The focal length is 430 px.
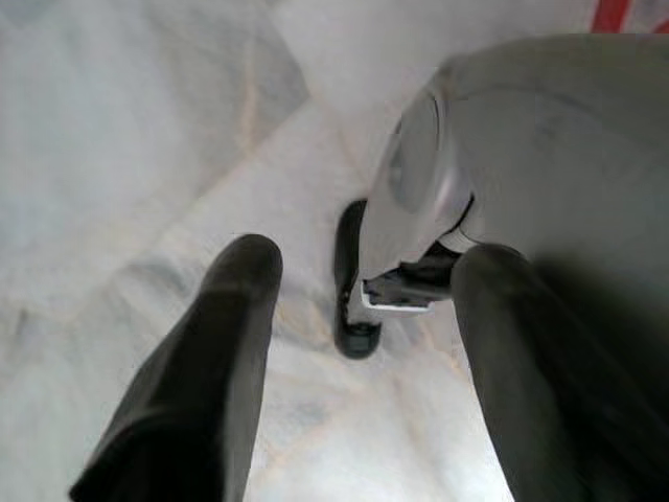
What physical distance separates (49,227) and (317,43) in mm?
432

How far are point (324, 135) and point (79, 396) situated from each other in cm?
47.0

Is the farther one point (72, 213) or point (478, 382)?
point (72, 213)

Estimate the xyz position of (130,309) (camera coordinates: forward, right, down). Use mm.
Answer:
(549, -277, 74)

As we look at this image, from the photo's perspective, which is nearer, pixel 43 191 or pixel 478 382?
pixel 478 382

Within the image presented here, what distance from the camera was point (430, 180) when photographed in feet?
0.64

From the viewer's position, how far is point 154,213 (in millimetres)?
550

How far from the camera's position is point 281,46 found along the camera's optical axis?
0.55 metres

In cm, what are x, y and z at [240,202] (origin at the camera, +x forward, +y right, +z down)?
(54.9, -13.0, -6.6)

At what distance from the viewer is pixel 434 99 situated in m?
0.20

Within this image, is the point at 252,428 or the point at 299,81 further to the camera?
the point at 299,81

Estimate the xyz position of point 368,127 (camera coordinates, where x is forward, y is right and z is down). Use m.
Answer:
(0.548, 0.036, -0.164)

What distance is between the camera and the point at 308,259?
1.808ft

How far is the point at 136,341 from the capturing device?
1.795 feet

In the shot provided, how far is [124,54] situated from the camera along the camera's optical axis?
55.6 centimetres

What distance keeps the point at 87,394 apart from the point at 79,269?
165 mm

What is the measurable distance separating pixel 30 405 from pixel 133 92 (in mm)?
436

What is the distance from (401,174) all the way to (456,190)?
53 millimetres

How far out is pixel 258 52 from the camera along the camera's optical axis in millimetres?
552

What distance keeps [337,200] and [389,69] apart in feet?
0.61

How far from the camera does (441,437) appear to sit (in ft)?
1.78
